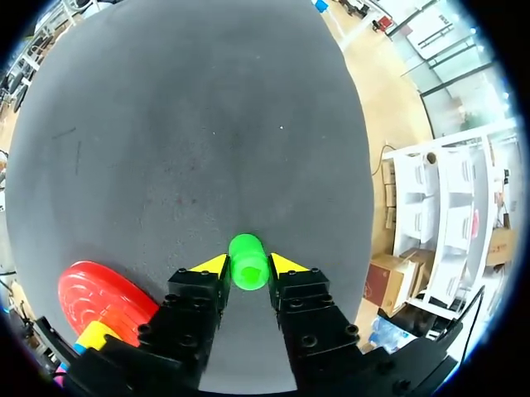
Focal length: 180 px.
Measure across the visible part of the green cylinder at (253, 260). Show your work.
Actual size ≈ 2.2 cm
Opposite edges: (230, 264), (267, 259)
Apparent size = √((267 − 230)² + (264 − 259)²) = 37 px
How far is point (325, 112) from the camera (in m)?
0.16
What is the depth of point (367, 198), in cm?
16.2
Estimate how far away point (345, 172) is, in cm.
15.7
